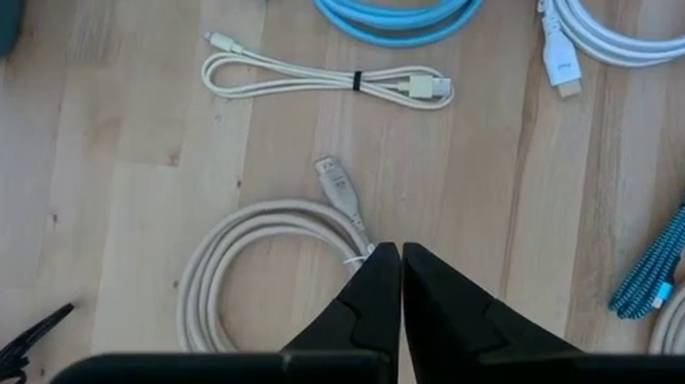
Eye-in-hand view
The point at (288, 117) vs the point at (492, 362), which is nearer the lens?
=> The closer one is the point at (492, 362).
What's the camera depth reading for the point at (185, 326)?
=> Approximately 301 millimeters.
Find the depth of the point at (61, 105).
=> Depth: 323 millimeters.
